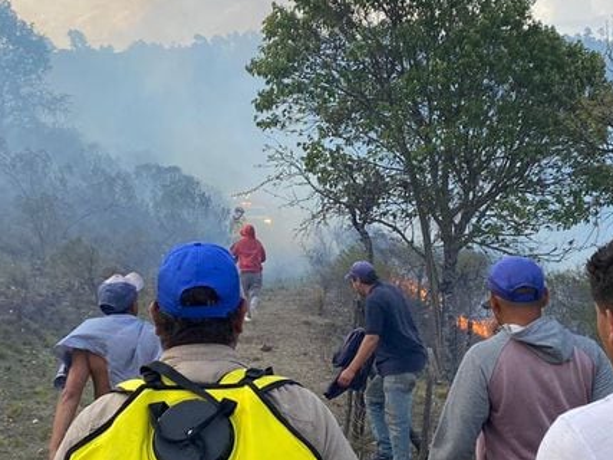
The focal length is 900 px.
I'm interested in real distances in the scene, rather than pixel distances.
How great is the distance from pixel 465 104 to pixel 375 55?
5.94ft

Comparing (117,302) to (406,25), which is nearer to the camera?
(117,302)

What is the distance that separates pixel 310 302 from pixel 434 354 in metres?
6.47

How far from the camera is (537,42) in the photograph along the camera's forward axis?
1391 cm

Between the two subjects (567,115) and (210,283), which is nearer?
(210,283)

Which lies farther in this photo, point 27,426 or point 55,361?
point 55,361

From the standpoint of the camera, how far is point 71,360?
4487 mm

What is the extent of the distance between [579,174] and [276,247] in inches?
2410

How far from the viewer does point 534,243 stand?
17132 mm

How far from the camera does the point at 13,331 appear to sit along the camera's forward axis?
16075mm

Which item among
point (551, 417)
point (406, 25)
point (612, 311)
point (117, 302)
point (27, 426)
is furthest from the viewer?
point (406, 25)

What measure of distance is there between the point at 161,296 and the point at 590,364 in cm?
203

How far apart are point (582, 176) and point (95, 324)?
11.7 metres

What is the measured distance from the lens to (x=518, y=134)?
14.2 metres

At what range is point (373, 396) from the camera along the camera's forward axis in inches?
327

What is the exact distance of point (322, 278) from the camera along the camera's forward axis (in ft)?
77.1

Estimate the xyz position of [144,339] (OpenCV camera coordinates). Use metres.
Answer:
(-0.82, 0.55, 4.51)

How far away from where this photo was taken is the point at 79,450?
6.25ft

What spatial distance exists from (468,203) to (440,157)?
1112 millimetres

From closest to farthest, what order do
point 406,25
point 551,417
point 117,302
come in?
point 551,417
point 117,302
point 406,25

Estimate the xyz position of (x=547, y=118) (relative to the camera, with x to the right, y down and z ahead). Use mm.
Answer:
(3781, -1746, 14070)

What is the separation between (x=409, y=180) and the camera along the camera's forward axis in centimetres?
1504

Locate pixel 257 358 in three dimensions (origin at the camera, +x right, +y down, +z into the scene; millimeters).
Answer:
(-797, 2096, 14651)
